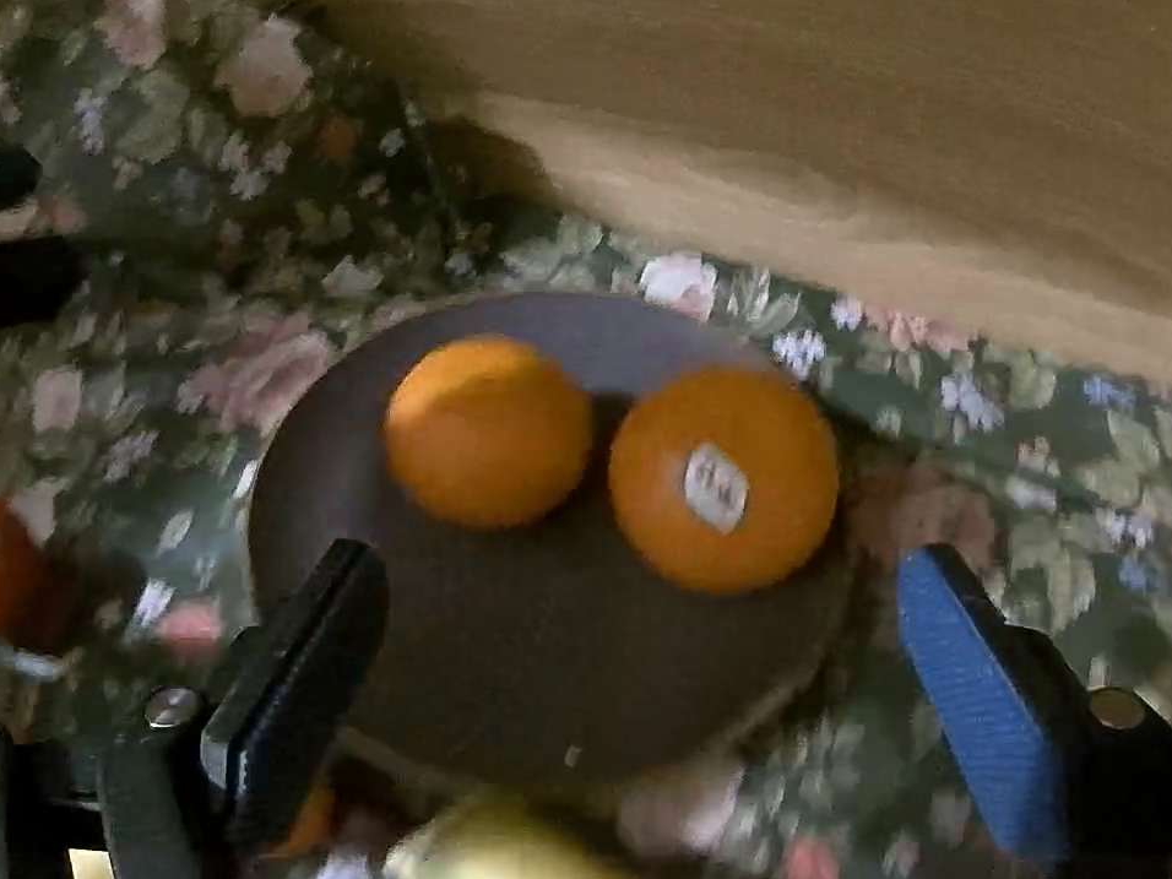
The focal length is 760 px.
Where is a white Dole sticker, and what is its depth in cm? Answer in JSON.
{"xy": [711, 479], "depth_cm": 19.2}
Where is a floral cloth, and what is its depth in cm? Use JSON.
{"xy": [1121, 513], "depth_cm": 24.7}
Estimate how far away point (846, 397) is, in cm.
28.7
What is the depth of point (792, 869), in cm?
16.6
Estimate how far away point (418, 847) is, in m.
0.141
